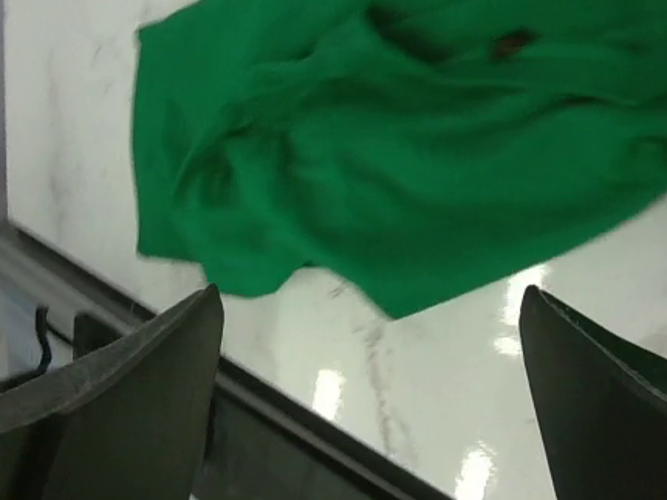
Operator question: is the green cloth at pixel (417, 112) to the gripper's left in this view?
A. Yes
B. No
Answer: B
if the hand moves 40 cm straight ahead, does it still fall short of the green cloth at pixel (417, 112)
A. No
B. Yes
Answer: A
